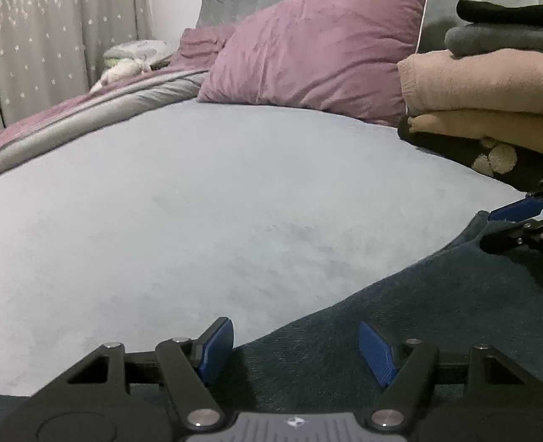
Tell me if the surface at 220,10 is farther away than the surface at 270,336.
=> yes
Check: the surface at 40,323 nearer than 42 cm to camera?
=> yes
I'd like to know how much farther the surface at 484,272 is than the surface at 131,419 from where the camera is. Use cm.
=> 13.4
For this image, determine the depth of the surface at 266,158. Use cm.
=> 42.8
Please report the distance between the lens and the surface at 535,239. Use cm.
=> 16.5
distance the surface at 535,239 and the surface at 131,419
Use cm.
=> 24.8
